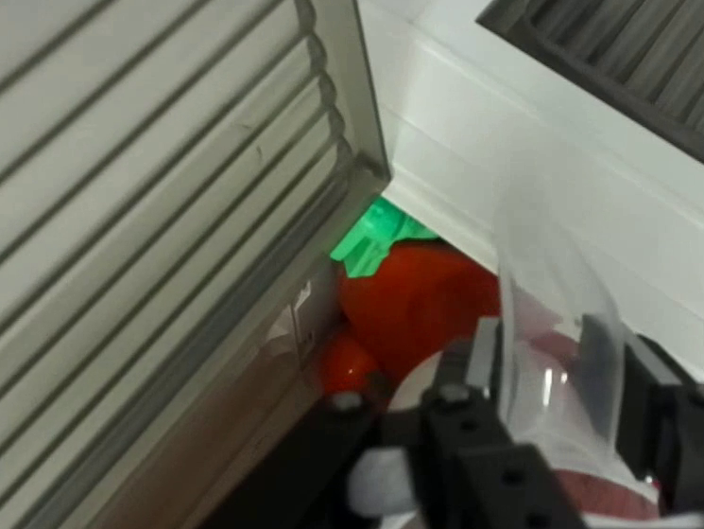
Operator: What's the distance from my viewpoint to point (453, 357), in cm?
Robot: In camera coordinates, point (453, 357) has a depth of 15.2 cm.
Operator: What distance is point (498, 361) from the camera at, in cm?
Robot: From the viewpoint of this photo, point (498, 361) is 14.9 cm away.
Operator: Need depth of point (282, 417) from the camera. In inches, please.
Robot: The estimated depth of point (282, 417) from the camera is 17.8 in.
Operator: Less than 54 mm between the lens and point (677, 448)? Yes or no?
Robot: No.
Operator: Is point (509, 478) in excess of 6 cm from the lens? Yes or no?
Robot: Yes.
